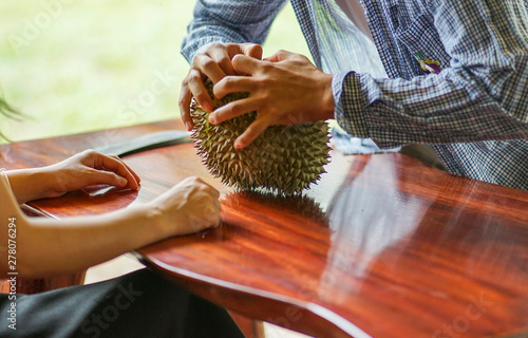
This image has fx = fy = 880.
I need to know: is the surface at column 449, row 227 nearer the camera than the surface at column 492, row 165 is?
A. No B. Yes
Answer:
B.
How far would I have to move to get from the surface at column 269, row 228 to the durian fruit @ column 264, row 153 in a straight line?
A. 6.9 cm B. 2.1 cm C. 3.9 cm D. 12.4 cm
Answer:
D.
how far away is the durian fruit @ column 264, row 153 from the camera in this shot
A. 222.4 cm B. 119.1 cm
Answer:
B.
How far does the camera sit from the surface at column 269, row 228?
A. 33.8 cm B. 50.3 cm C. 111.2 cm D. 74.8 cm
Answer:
C.
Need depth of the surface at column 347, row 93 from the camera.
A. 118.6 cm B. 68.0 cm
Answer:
A.
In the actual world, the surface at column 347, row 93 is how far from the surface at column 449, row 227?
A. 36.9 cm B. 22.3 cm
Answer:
B.
